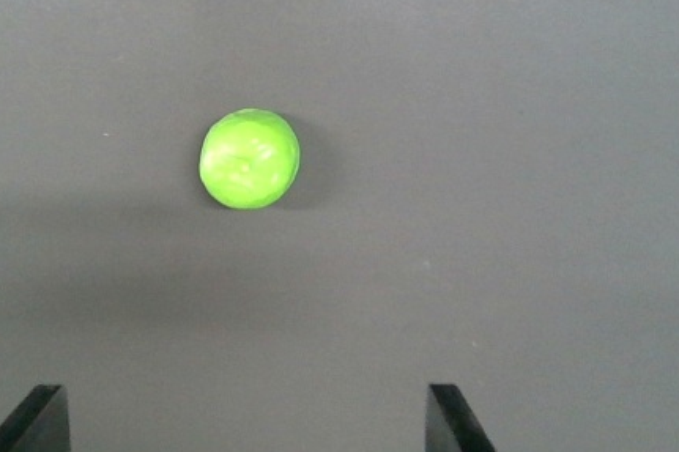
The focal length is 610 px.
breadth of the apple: 7.7 cm.
